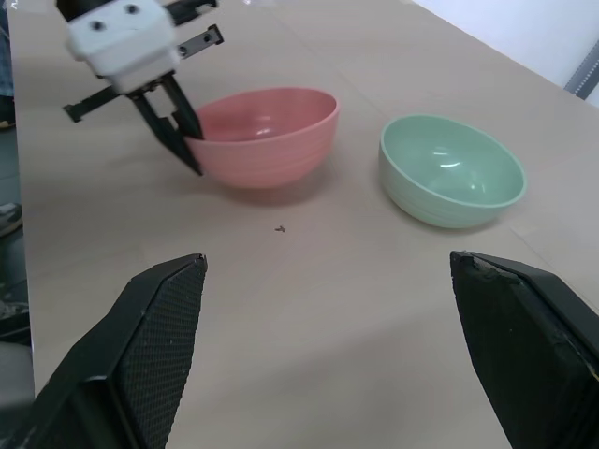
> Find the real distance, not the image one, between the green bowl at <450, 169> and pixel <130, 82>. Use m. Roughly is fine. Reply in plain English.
The estimated distance from pixel <130, 82> to the green bowl at <450, 169> is 0.31 m.
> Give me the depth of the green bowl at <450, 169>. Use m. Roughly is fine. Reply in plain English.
The depth at the green bowl at <450, 169> is 0.39 m.
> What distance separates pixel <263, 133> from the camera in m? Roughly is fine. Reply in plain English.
Pixel <263, 133> has a depth from the camera of 0.36 m.
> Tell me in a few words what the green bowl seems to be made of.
Glossy ceramic or plastic
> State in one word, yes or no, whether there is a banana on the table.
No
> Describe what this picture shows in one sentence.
A white and black robotic gripper touches a pink bowl beside a green bowl on a beige tabletop, seen between two dark gripper fingers in the foreground.
